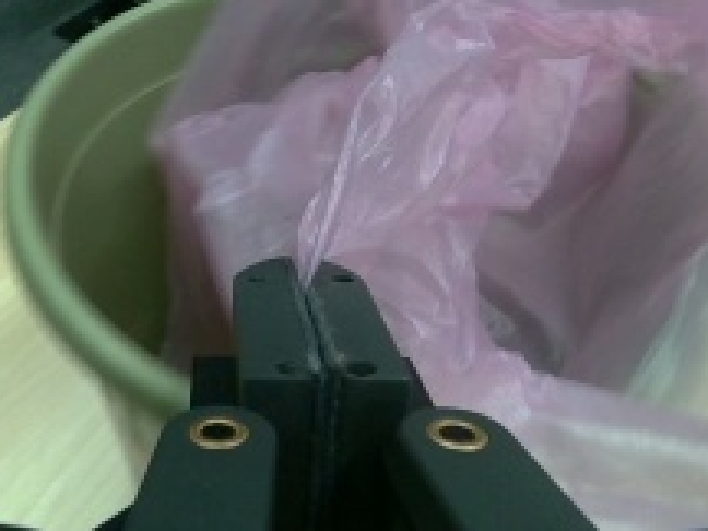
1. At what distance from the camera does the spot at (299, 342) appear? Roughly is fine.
about 9cm
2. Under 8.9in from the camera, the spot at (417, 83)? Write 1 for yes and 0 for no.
1
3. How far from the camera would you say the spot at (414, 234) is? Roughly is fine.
about 17cm
